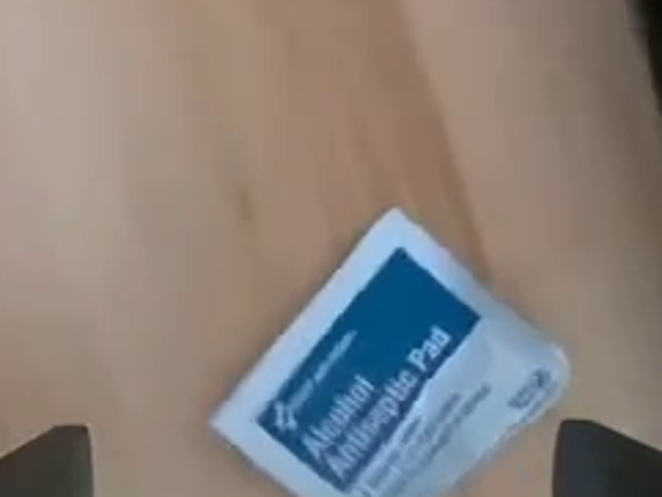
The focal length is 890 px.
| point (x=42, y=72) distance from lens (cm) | 15 |
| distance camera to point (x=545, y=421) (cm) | 16 |
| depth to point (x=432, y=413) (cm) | 16 |
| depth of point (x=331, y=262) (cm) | 16 |
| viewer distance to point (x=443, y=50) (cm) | 16 |
